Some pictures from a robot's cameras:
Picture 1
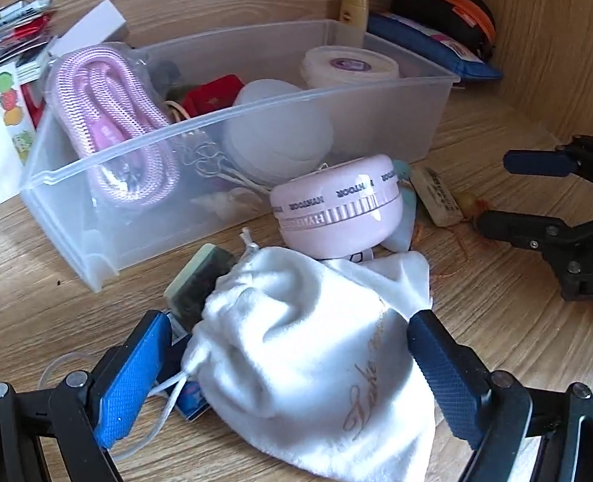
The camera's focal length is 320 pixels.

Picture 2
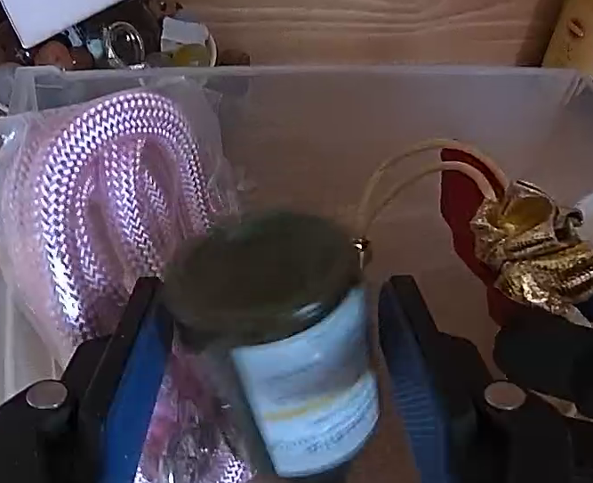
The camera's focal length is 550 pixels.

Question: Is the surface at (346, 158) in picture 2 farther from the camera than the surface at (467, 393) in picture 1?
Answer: Yep

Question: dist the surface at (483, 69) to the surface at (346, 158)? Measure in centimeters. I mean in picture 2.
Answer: 7.3 centimetres

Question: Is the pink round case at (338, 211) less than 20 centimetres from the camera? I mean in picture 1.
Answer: Yep

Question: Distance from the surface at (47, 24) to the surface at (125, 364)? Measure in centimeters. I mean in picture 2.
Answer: 15.5 centimetres

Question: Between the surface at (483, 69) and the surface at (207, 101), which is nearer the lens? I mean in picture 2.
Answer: The surface at (207, 101)

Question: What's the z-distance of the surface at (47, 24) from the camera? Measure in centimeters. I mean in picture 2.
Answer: 18.3 centimetres

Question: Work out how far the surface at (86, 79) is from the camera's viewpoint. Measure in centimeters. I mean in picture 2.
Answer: 16.6 centimetres

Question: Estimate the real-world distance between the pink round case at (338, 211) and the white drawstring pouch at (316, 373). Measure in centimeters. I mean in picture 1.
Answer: 6.2 centimetres

